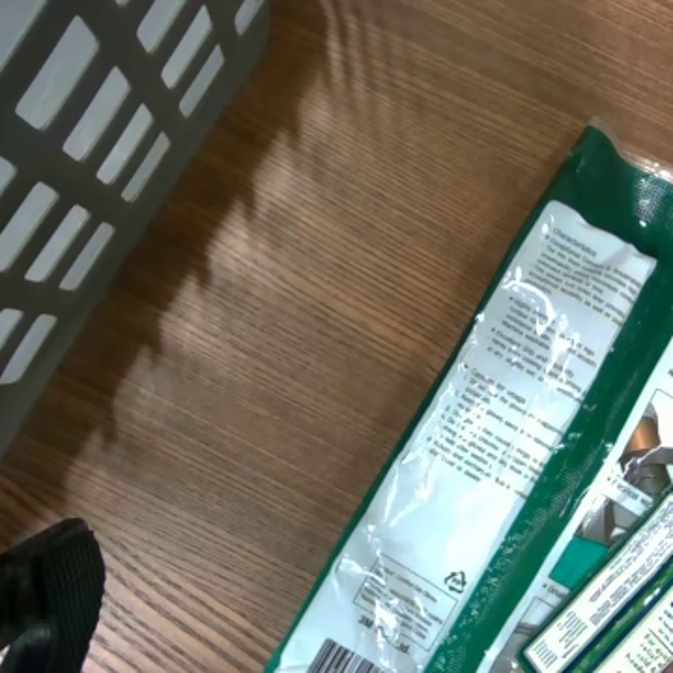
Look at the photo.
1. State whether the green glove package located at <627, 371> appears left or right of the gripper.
right
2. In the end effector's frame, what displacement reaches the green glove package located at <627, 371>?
82 mm to the right / 45 mm down / 139 mm forward
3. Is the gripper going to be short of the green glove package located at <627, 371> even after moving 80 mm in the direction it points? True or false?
true
